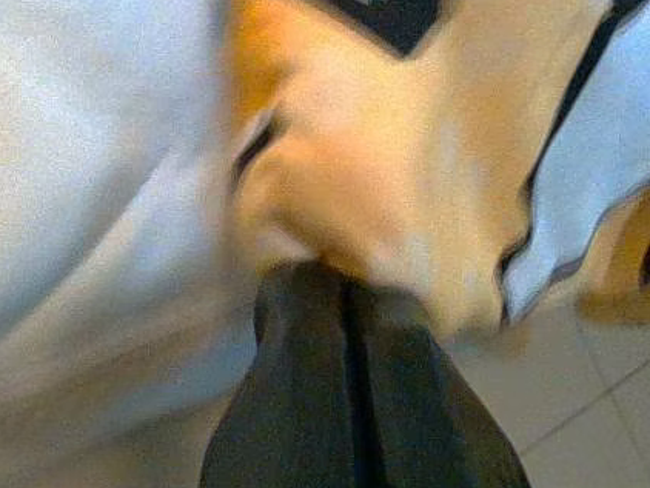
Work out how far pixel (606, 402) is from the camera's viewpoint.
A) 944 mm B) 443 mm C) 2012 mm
A
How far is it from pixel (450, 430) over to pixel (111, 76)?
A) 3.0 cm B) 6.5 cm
B
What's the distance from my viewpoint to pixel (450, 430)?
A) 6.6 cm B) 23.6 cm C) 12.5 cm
A
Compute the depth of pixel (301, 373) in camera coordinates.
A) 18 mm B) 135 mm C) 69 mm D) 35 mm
C
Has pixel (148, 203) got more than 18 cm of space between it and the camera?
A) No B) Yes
A
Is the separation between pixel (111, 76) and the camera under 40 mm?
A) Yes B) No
B
